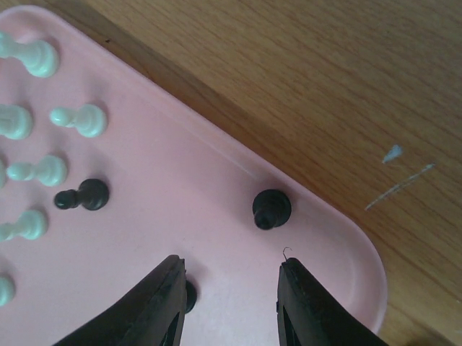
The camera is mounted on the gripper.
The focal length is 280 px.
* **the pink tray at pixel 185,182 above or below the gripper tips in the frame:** Above.
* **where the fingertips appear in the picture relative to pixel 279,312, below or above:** Above.
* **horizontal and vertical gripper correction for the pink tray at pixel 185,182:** 2.3cm left and 1.3cm up.
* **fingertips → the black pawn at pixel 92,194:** 7.9cm.
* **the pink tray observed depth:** 12.8cm.
